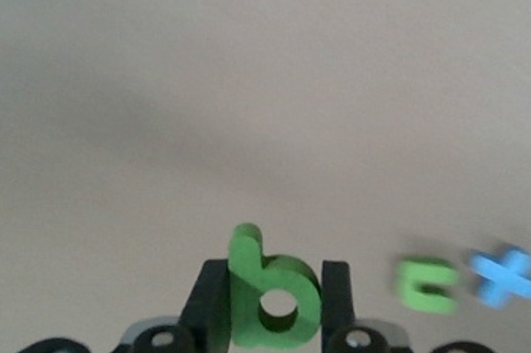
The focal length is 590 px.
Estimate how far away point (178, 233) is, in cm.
28.9
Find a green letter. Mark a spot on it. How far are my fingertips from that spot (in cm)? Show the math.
Where the fingertips would meet: pixel (274, 316), depth ~ 16.4 cm
Green letter: pixel (257, 273), depth ~ 15.1 cm
Ahead = object depth - fingertip depth = 15.1 - 16.4 = -1.3 cm
Right of the fingertips ~ -0.4 cm
Down from the fingertips ~ -1.6 cm
Total distance = sqrt(ahead**2 + right**2 + down**2) = sqrt((-1.3)**2 + (-0.4)**2 + (-1.6)**2) = 2.1 cm
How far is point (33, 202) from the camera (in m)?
0.296
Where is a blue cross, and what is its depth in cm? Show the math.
Location: (506, 276)
Edge pixels: (481, 281), (530, 270)
Apparent span = sqrt((530 - 481)**2 + (281 - 270)**2) = 50 px
Real span ~ 2.3 cm
Distance = focal length * real span / apparent span = 590 * 2.3 / 50 = 27.1 cm
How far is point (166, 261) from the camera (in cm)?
29.2
